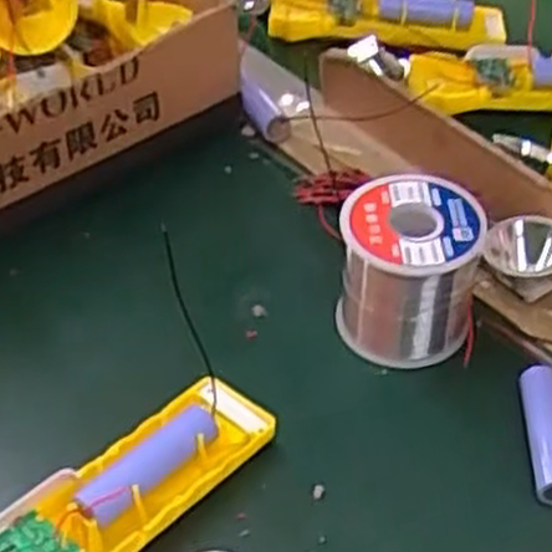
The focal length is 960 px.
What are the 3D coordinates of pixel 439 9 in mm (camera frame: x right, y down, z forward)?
(113, -182, 672)

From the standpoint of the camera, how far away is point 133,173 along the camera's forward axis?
561mm

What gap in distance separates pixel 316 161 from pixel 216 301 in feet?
0.39

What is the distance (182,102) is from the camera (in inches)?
22.36

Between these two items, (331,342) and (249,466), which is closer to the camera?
(249,466)

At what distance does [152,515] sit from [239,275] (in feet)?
0.53

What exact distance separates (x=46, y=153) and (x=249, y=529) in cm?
23.4

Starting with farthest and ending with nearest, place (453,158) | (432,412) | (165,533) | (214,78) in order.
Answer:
1. (214,78)
2. (453,158)
3. (432,412)
4. (165,533)

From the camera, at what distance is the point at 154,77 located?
1.777ft

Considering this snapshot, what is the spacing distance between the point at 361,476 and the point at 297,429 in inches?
1.57

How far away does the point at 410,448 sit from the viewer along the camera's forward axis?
0.43m

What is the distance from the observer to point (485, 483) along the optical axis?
40.6 centimetres

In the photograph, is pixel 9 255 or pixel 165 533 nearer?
pixel 165 533

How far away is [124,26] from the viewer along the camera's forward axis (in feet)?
2.00

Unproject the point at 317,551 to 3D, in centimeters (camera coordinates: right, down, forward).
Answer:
(1.7, 11.2, 38.5)

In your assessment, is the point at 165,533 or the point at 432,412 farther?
the point at 432,412

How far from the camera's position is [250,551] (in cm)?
38.8

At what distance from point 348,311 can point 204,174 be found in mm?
149

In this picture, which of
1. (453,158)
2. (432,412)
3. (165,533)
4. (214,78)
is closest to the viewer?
(165,533)

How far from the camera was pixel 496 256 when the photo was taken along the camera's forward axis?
47.3 centimetres

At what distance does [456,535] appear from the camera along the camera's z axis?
0.39m

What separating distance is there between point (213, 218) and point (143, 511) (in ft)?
0.66

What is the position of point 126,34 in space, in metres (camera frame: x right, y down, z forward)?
(-0.090, -0.146, 0.613)
